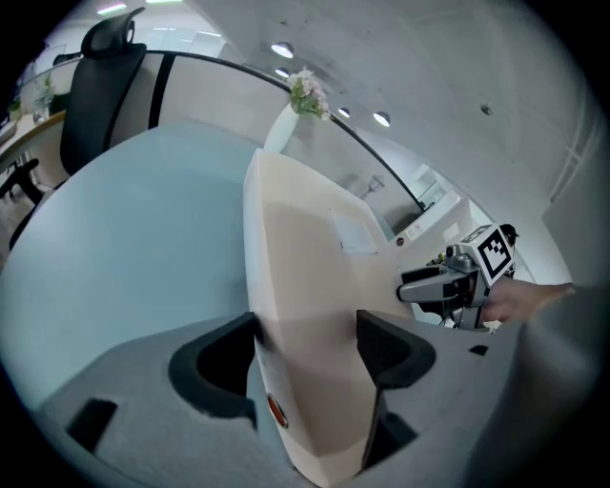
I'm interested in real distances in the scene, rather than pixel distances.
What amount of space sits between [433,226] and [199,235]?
0.533 meters

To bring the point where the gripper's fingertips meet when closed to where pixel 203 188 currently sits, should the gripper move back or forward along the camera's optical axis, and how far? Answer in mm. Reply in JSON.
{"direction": "forward", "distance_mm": 112}

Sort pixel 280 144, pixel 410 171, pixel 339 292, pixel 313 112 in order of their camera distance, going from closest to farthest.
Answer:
pixel 339 292 → pixel 313 112 → pixel 280 144 → pixel 410 171

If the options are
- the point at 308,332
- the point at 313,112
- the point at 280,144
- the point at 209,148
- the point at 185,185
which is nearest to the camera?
the point at 308,332

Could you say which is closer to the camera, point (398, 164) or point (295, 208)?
point (295, 208)

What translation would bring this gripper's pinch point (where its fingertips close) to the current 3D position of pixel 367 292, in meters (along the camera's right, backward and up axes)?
(0.046, -0.003, 0.011)

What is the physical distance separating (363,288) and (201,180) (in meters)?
0.316

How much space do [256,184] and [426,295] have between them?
0.226 metres

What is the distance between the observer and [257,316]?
76 millimetres

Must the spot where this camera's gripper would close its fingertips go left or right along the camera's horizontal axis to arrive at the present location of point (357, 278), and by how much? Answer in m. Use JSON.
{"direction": "right", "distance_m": 0.036}

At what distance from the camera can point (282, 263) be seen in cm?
8.2

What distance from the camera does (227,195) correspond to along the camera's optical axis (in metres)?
0.245

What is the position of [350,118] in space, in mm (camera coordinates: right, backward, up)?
(1937, -4821, 5238)

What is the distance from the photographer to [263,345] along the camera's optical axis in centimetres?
7.0

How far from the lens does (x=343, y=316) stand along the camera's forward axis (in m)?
0.090

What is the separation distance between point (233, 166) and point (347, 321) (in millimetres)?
392

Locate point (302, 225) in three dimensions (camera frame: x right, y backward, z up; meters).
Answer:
(-0.001, -0.102, 0.012)

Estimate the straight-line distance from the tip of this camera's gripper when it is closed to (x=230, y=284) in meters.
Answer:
0.112

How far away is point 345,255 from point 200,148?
436 mm

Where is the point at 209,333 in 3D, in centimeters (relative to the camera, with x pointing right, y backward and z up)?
(-4.1, -4.9, -3.9)

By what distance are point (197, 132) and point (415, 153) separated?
509.8cm

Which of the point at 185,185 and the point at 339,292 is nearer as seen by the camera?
the point at 339,292

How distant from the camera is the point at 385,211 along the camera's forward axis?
923 millimetres

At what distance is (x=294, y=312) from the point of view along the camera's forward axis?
0.072 meters

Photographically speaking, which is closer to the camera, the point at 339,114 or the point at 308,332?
the point at 308,332

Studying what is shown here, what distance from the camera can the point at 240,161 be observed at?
34.5 cm

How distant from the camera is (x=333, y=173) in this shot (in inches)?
26.38
